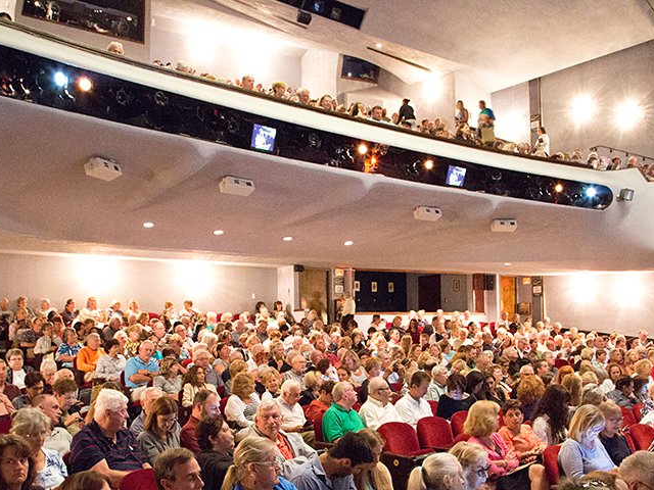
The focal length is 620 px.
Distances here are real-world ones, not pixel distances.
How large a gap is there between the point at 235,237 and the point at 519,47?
26.7ft

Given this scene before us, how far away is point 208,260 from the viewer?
13.6 metres

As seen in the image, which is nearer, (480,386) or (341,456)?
(341,456)

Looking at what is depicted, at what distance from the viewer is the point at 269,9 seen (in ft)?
38.3

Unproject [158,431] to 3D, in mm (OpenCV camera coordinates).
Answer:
(-962, 1071, 3628)

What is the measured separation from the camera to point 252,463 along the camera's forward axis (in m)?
2.67

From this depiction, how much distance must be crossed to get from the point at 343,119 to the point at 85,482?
574cm

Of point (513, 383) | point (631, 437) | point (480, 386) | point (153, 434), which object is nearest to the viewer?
point (153, 434)

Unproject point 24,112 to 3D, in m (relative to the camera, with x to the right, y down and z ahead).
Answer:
(-2.36, -1.03, 5.00)

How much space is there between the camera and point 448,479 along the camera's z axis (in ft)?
9.05

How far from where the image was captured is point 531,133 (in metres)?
16.2

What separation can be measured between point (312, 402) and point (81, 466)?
209cm

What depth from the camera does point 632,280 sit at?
1614cm

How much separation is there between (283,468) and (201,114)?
3798mm

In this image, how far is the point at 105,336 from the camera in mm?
8700

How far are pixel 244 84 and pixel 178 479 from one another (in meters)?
5.23

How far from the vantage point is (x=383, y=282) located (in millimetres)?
18932

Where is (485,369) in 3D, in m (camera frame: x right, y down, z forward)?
(1.84, 1.44, 7.10)

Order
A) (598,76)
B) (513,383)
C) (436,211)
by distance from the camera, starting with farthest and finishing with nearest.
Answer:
(598,76) > (436,211) > (513,383)

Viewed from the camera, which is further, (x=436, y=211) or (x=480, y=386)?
(x=436, y=211)

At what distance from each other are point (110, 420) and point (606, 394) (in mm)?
4491

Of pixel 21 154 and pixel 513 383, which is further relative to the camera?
pixel 513 383

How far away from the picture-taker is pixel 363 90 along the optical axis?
15.2m
